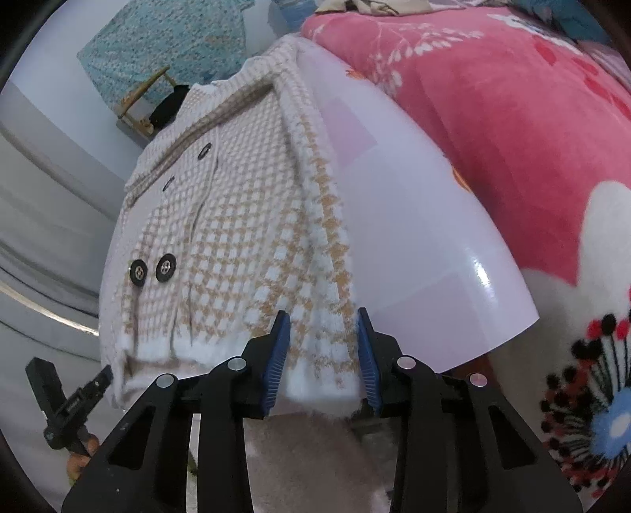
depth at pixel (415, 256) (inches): 4.8
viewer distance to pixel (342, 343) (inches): 4.1
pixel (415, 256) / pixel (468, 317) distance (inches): 1.7
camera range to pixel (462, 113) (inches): 4.6
